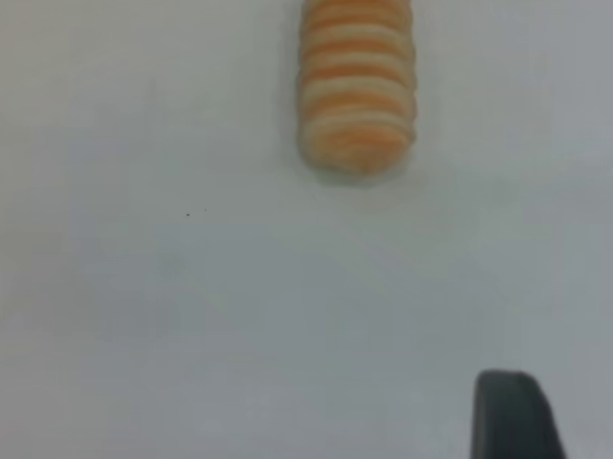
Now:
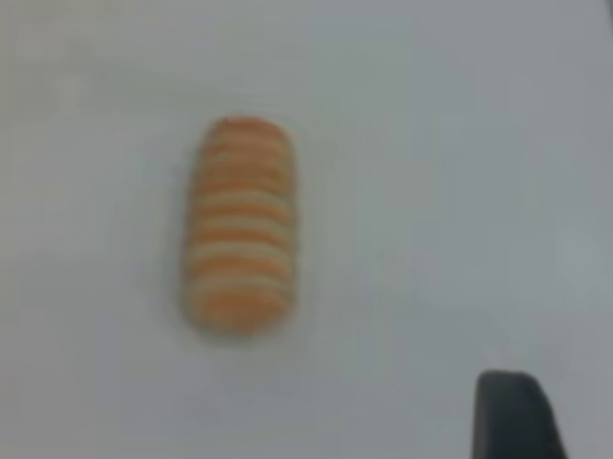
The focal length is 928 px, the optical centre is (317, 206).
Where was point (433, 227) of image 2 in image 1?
[558, 61]
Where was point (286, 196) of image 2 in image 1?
[402, 29]
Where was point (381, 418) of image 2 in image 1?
[504, 256]
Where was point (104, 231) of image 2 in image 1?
[215, 71]
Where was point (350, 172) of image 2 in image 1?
[468, 5]
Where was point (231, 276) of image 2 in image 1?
[348, 112]
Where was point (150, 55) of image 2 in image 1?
out of view
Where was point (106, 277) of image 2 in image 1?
[219, 117]
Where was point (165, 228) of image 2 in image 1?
[277, 67]
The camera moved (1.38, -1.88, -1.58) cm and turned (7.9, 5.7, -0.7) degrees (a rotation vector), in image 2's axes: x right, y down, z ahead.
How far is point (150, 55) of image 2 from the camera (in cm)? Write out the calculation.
Match in image 1: out of view, so can't triangulate
Estimated depth ≈ 62.9 cm
